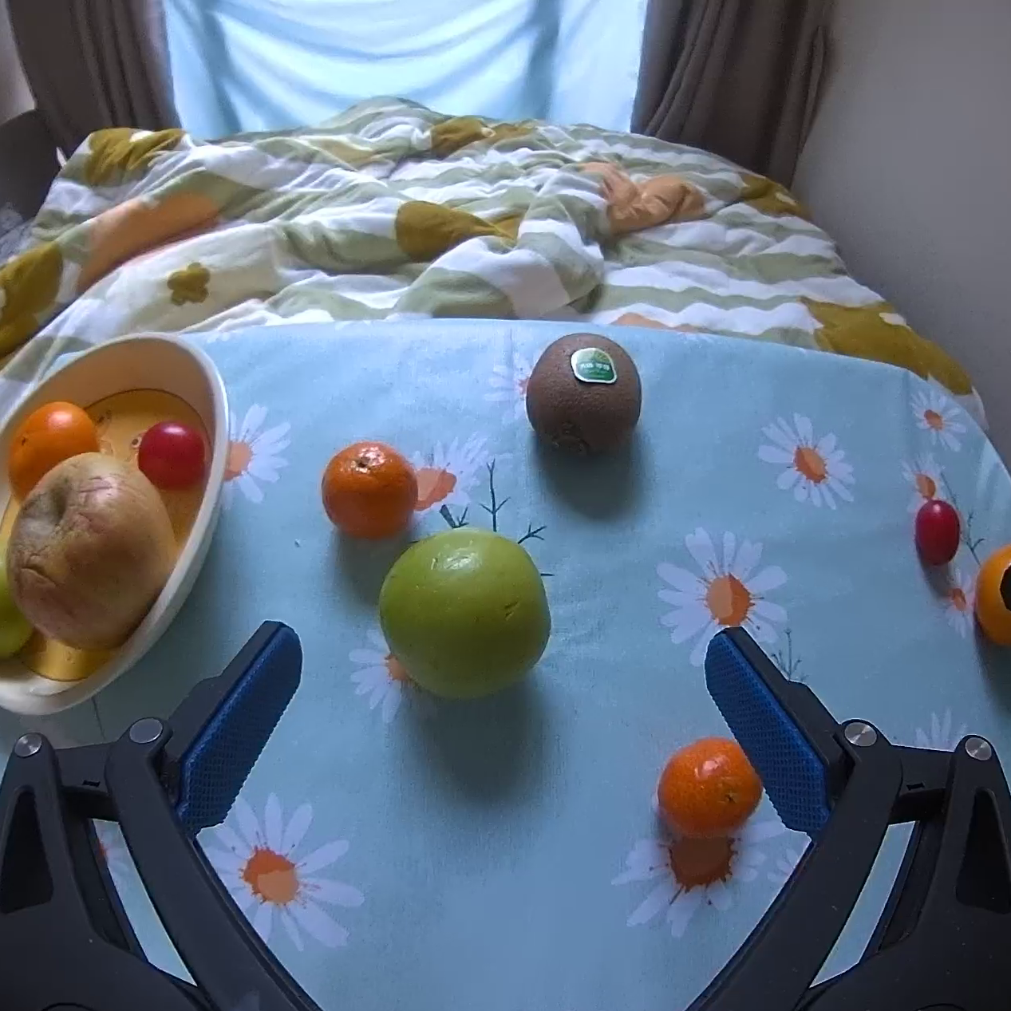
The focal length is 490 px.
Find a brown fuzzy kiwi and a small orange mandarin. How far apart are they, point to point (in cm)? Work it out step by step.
Brown fuzzy kiwi: pixel (582, 393), depth ≈ 19.2 cm
Small orange mandarin: pixel (708, 787), depth ≈ 12.2 cm
Offset across the image ≈ 13.4 cm
Depth offset = 19.2 − 12.2 = 7.0 cm
Straight-line distance = √(offset across the image² + depth offset²) = √(13.4² + 7.0²) = 15.1 cm
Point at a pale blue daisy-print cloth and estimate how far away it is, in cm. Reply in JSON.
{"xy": [509, 878], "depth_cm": 12.7}
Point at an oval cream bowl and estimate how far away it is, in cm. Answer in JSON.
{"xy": [206, 511], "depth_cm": 15.5}
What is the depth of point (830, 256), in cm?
62.7
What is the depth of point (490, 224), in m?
0.58
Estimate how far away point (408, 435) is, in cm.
22.0
